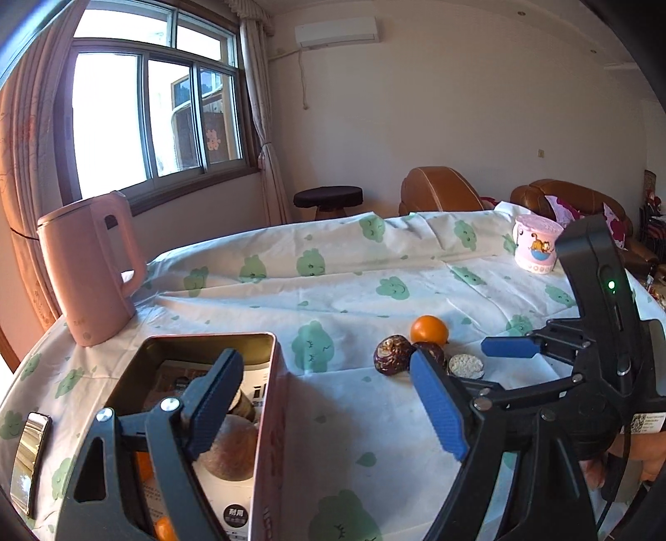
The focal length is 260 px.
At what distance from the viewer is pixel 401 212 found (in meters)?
2.14

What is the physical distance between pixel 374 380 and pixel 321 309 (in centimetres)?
12.5

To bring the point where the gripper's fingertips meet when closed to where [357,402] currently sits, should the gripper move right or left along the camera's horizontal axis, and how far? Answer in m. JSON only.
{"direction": "right", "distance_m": 0.027}

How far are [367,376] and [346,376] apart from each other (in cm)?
1.9

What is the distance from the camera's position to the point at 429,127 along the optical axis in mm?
1926

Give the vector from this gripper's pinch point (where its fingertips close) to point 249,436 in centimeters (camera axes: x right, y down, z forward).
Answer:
(-4.8, 6.2, 0.5)

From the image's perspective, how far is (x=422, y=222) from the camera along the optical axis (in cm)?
42.5

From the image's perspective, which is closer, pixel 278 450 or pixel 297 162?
pixel 278 450

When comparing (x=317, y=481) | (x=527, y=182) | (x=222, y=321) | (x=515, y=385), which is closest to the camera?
(x=317, y=481)

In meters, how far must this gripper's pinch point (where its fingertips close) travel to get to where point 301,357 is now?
0.12

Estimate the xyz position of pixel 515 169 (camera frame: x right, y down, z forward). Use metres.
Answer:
(1.945, -1.183, 1.872)

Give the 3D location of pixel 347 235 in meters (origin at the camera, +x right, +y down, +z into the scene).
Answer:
(0.036, -0.080, 0.411)

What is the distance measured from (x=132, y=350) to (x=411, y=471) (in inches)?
13.46

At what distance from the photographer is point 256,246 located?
40.1 cm

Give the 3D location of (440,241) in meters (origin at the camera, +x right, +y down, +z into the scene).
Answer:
(0.198, -0.074, 0.404)

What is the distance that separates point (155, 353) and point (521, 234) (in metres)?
0.56

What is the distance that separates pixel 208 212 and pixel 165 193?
41.0 cm

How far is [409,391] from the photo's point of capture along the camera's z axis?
19.5cm

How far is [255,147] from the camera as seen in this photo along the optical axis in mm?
2032

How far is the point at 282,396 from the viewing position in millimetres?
186

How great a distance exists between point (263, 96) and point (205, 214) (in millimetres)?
1259

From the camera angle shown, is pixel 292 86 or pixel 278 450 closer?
pixel 278 450

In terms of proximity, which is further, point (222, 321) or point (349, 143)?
point (349, 143)

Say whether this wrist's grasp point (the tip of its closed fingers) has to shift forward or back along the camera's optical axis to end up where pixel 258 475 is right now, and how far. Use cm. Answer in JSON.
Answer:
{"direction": "back", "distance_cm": 2.6}

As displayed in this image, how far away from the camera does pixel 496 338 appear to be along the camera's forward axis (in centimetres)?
18.1

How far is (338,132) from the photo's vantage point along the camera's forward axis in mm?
2127

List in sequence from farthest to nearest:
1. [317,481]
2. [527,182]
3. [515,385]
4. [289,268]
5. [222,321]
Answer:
[527,182] → [289,268] → [222,321] → [515,385] → [317,481]
